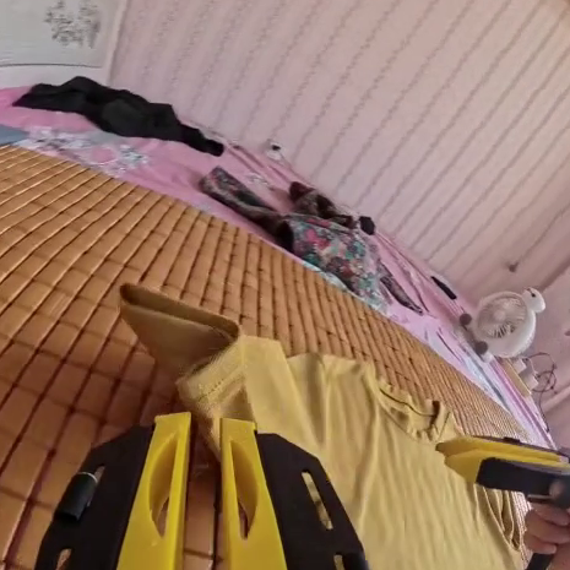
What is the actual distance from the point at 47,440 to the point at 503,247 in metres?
2.244

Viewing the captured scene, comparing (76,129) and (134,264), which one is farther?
(76,129)

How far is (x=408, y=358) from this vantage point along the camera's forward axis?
0.630 meters

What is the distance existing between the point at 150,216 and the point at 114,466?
469 mm

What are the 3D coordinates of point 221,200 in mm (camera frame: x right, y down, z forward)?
(-121, -174, 706)

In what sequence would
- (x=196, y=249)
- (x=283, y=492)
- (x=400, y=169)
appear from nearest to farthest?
(x=283, y=492)
(x=196, y=249)
(x=400, y=169)

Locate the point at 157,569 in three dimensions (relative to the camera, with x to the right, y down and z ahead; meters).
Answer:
(-0.025, 0.056, 0.049)

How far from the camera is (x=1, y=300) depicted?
231 millimetres

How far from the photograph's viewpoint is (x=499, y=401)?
89.6cm

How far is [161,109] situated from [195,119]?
47.1 cm

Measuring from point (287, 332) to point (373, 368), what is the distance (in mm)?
136

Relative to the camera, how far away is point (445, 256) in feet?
6.301

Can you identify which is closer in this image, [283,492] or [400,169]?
[283,492]

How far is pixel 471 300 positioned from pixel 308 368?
6.180 feet

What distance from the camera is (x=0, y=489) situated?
11.9 centimetres

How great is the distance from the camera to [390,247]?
1.475 metres

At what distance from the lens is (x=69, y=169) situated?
50.6 centimetres

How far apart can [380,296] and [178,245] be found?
0.509 meters

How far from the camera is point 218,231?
0.575 m

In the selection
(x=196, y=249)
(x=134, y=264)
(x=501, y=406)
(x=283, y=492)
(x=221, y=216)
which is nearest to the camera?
(x=283, y=492)

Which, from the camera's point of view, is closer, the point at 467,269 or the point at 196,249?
the point at 196,249

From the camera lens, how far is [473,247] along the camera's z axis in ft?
6.180

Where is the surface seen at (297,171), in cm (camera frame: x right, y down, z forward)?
(7.0, -54.7, 168.4)
